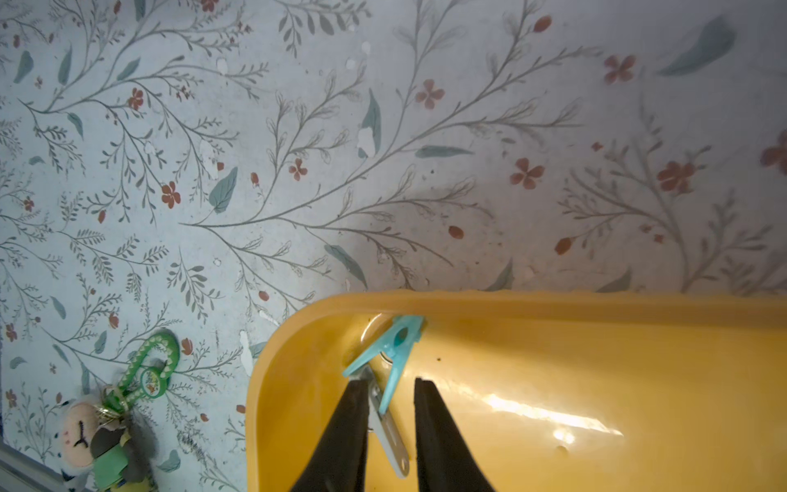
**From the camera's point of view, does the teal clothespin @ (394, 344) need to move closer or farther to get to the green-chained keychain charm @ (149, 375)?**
Farther.

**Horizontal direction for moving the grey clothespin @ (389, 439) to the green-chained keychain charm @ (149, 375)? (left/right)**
Left.

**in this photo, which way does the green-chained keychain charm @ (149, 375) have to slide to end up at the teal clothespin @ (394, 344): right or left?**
Right.

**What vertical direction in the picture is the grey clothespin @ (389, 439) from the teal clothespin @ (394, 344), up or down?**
Down.

